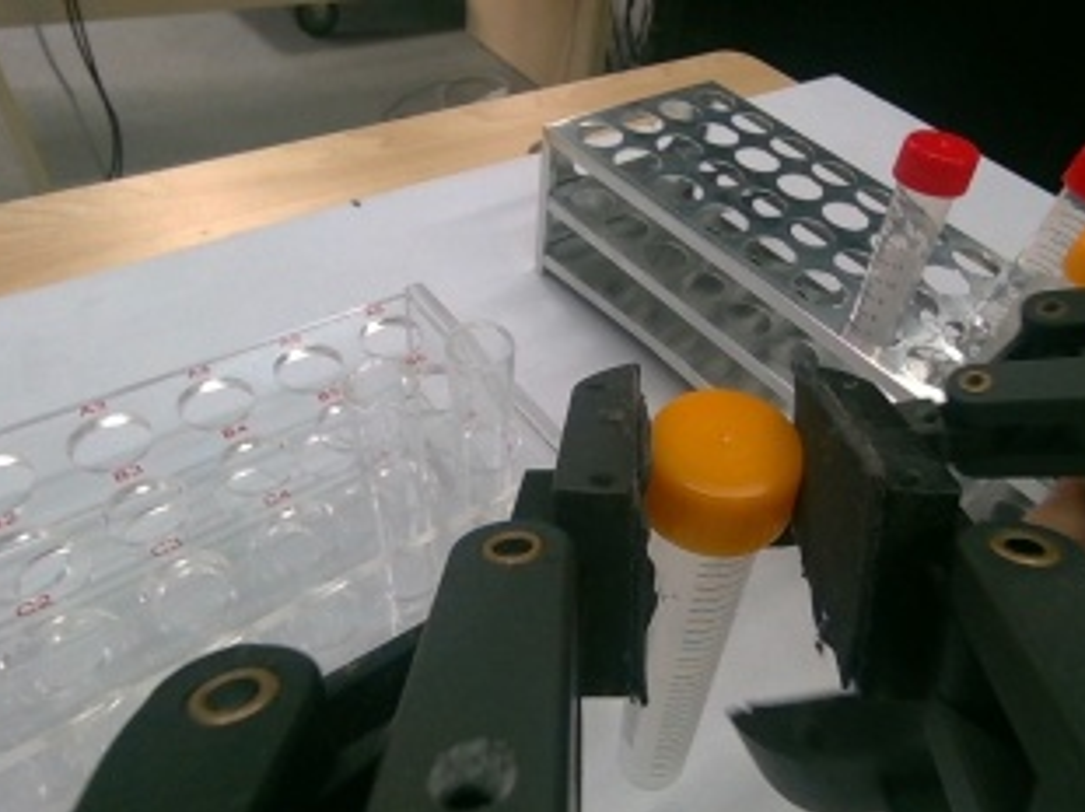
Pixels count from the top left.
For the red cap located at (x=936, y=155), the width is 20 mm.
The distance from the camera to the red cap located at (x=936, y=155) is 203 mm.
